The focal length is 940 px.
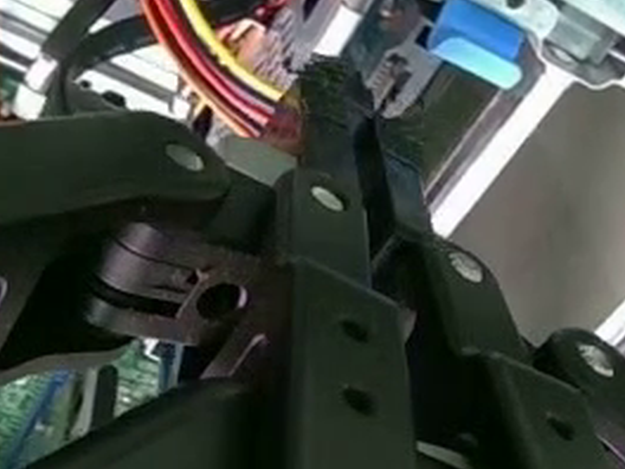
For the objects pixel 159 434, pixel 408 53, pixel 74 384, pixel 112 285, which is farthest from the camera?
pixel 74 384

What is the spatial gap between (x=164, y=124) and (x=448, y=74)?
0.246 feet

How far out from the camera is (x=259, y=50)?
0.233 m

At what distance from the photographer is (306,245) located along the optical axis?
0.109m

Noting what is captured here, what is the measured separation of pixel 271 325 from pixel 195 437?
0.67 inches

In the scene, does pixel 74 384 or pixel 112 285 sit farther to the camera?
pixel 74 384

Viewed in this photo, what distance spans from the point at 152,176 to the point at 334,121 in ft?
0.158

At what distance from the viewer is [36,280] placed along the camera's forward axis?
0.104 meters

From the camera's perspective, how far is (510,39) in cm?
16.8

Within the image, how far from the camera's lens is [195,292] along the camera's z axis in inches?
4.44

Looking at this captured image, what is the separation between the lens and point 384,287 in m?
0.128

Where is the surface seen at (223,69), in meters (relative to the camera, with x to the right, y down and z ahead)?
(-0.017, -0.031, 0.174)

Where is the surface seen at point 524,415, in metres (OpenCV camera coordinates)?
(0.021, 0.018, 0.094)

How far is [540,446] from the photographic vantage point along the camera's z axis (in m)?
0.090

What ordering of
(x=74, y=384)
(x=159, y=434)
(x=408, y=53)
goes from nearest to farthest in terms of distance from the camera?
1. (x=159, y=434)
2. (x=408, y=53)
3. (x=74, y=384)

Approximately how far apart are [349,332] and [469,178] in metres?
0.102

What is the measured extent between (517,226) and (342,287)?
0.197 metres

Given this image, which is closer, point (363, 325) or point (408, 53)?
point (363, 325)

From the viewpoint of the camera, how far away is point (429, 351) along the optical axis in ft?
0.372

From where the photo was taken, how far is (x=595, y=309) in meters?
0.232

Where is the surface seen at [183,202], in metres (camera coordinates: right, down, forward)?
(-0.015, -0.004, 0.110)

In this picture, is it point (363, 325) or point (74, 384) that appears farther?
point (74, 384)
